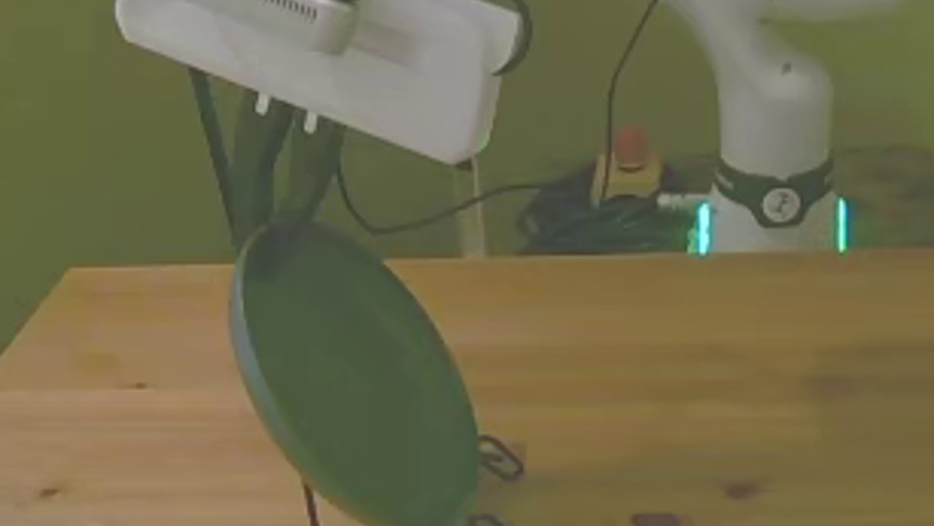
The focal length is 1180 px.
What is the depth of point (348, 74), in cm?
58.2
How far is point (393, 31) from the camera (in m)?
0.573
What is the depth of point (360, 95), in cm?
58.4
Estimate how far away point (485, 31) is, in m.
0.565
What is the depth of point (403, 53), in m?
0.576
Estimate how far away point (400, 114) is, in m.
0.582
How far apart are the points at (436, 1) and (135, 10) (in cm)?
16.0
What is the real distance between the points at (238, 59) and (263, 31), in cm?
2.0
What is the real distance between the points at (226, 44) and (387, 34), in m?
0.085
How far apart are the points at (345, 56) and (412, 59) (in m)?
0.034
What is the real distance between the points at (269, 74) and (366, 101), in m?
0.053
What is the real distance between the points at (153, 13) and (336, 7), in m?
0.098
